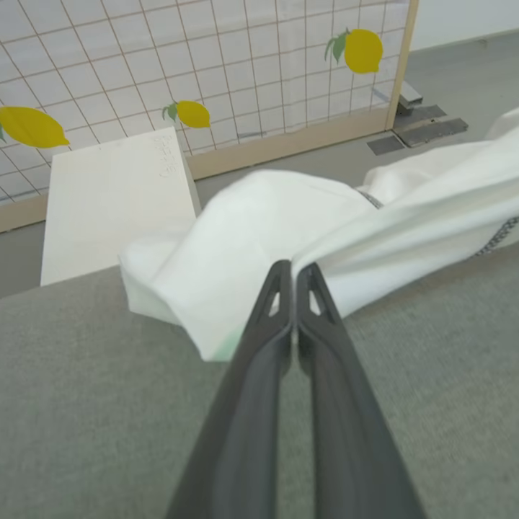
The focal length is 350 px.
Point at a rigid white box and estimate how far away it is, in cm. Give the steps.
Pixel: (107, 202)
Edge pixels: (47, 221), (192, 180)
Span in pixels = √((192 − 47)² + (221 − 180)²) = 151 px
Actual span ≈ 22.9 cm
Depth = focal length × actual span / span in pixels = 350 × 22.9 / 151 = 53.1 cm
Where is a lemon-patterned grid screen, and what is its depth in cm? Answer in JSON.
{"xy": [107, 65], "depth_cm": 53.0}
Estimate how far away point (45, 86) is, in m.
0.52
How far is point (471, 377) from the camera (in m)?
0.15
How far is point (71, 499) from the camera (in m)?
0.14
